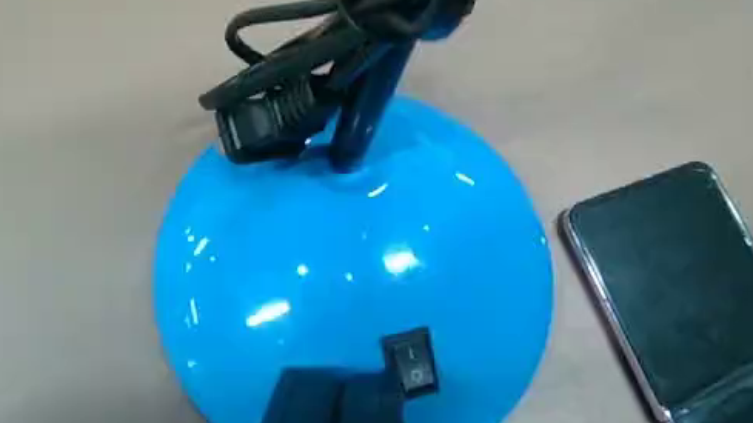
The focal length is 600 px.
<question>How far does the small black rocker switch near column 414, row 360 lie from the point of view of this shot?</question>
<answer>approx. 17.3 cm</answer>
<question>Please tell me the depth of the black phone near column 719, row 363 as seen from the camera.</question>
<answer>approx. 21.8 cm</answer>
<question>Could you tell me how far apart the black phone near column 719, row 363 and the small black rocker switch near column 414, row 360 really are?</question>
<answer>approx. 12.5 cm</answer>
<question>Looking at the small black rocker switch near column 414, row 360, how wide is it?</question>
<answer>approx. 1.4 cm</answer>
